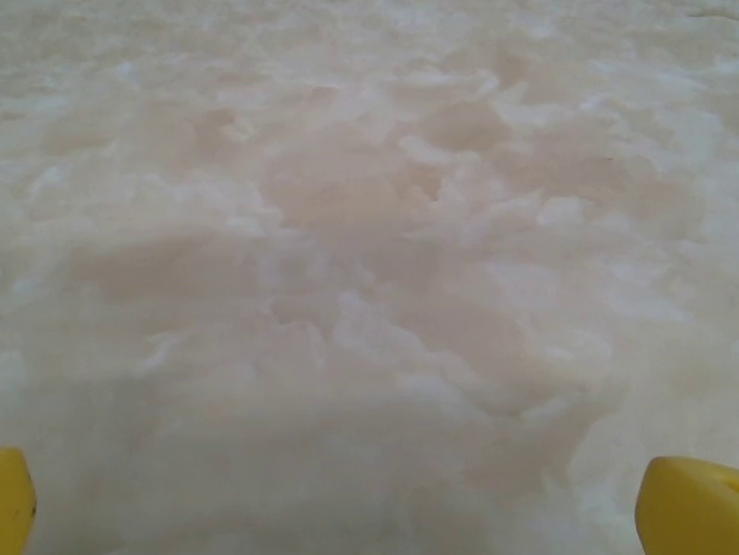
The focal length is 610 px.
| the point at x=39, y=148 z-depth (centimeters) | 25.3 |
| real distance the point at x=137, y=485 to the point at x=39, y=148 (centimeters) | 16.7 |
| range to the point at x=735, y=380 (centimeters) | 18.7 |
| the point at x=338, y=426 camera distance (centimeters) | 17.4 |
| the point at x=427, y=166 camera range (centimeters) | 24.9 |
